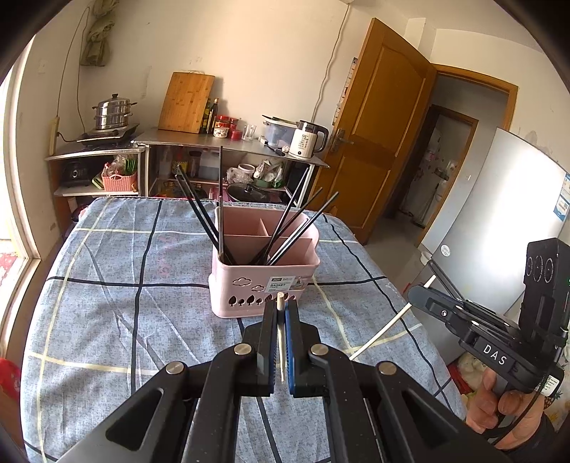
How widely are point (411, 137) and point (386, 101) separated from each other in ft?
1.44

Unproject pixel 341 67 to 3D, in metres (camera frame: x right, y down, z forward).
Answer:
(0.476, -1.456, 1.257)

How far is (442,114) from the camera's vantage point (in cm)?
208.1

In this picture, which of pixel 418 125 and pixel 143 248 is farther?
pixel 418 125

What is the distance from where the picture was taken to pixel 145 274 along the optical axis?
325 mm

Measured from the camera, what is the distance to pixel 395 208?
312.7cm

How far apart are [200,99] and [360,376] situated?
5.284ft

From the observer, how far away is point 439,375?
30.3cm

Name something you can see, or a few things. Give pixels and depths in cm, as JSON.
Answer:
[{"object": "checked blue cloth", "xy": [106, 303], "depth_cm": 25.3}, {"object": "pink utensil basket", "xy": [263, 270], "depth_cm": 28.1}]

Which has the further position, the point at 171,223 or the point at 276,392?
the point at 171,223

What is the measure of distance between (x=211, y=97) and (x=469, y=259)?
5.894 ft

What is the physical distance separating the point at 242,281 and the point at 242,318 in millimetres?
79

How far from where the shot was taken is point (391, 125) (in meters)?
1.34

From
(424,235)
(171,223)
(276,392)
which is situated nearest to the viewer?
(276,392)

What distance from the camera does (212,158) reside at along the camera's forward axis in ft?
4.51

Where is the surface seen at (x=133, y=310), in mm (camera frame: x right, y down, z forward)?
(-226, 93, 266)

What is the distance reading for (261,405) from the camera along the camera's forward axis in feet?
0.74

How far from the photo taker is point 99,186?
92.4cm
